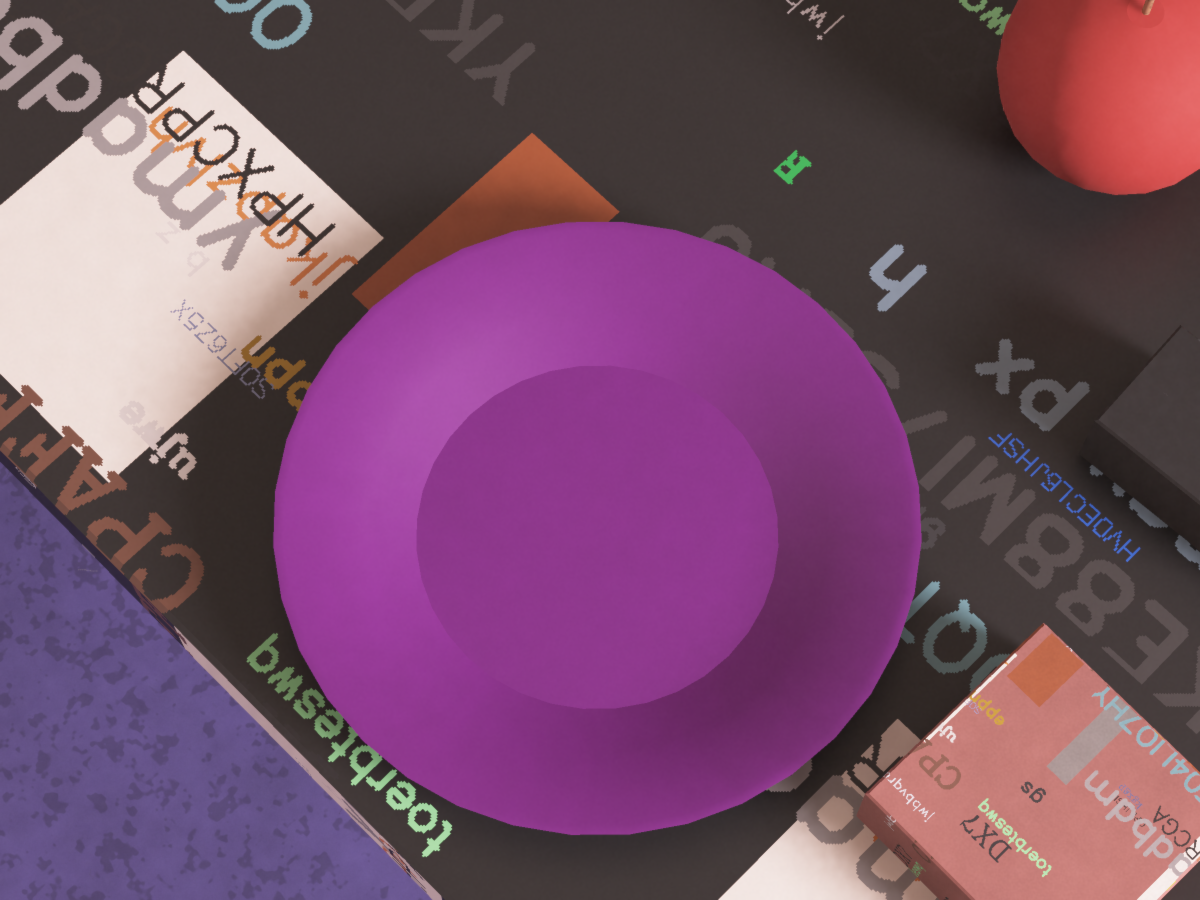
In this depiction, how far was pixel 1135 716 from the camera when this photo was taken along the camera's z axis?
810 mm

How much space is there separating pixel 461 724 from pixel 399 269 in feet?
0.509

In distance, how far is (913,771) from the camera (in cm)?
80.4

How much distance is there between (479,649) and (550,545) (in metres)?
0.039

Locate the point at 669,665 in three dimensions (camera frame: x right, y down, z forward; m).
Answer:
(0.021, 0.065, 0.842)

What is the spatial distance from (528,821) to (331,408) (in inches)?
5.64

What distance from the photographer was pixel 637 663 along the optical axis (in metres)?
0.842

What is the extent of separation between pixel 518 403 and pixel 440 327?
34 mm

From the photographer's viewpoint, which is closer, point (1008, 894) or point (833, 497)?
point (1008, 894)

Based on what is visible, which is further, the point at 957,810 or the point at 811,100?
the point at 811,100

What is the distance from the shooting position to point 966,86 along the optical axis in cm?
91.4

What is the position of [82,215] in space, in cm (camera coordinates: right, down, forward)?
(-16.7, -7.6, 89.7)

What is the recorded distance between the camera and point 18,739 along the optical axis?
1.581 metres

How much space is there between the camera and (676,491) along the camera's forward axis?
2.825 ft

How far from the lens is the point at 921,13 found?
36.37 inches

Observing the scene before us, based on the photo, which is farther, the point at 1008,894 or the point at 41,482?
the point at 41,482

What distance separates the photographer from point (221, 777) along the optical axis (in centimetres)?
157.4
